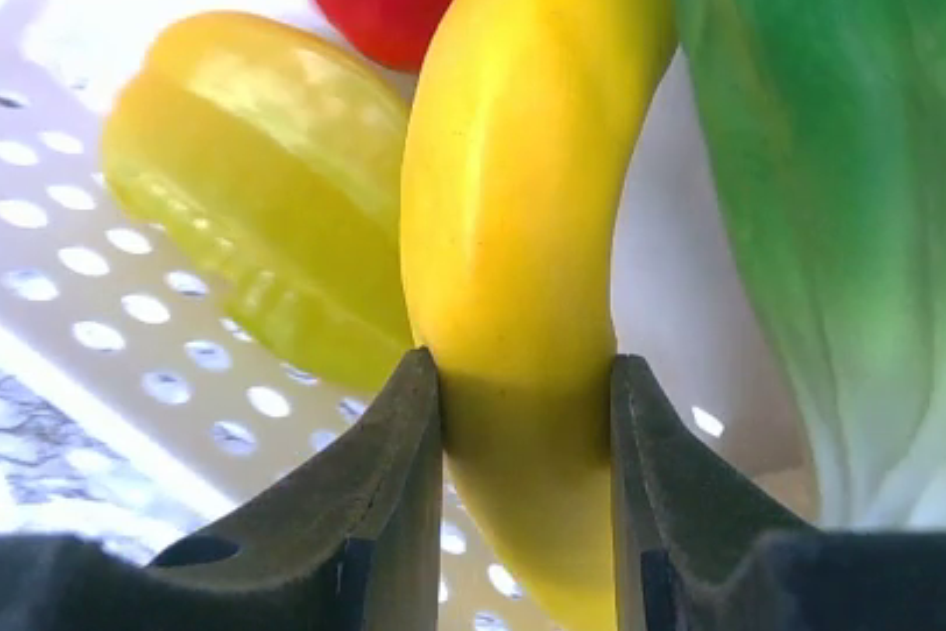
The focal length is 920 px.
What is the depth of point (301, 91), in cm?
17.7
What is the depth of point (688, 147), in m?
0.214
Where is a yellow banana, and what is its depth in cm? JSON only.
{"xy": [551, 50], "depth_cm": 11.9}
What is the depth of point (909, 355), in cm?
13.6
